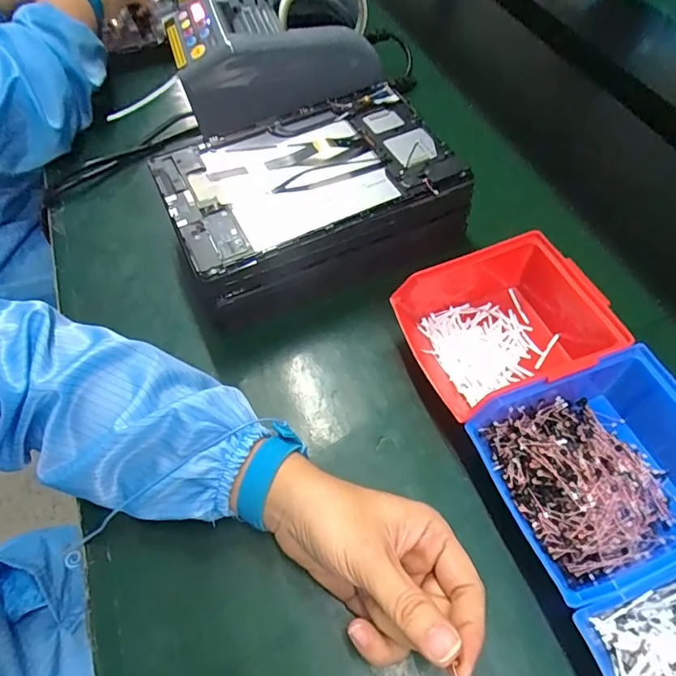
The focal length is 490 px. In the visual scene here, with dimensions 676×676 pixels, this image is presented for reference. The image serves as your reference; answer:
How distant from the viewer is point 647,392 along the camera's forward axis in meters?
0.348

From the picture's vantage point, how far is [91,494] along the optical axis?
0.329 metres

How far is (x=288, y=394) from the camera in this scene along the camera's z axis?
0.394 meters

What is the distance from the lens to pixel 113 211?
0.520m

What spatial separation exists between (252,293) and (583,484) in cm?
27.4

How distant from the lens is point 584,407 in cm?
34.1

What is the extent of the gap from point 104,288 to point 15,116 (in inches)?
8.34

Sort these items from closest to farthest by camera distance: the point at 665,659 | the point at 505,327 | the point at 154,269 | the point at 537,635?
the point at 665,659, the point at 537,635, the point at 505,327, the point at 154,269

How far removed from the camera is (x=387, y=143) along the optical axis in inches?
16.63

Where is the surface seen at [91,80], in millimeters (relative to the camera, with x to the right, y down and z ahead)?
(-289, -302, 570)

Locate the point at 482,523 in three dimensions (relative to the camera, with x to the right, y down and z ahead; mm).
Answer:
(101, 129, 338)

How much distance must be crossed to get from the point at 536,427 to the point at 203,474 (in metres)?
0.223

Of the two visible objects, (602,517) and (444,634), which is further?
(602,517)

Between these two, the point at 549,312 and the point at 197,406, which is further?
the point at 549,312

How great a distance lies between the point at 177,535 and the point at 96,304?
0.231 metres

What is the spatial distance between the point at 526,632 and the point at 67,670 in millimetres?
359

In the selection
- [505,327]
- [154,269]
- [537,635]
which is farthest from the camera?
[154,269]

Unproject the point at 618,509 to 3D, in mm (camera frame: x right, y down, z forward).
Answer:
(182, 111, 314)

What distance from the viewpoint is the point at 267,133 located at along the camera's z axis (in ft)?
1.444

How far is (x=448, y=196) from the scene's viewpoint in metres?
0.403

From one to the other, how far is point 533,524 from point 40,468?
0.320m

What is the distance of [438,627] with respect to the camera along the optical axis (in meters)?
0.233

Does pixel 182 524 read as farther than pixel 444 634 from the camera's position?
Yes
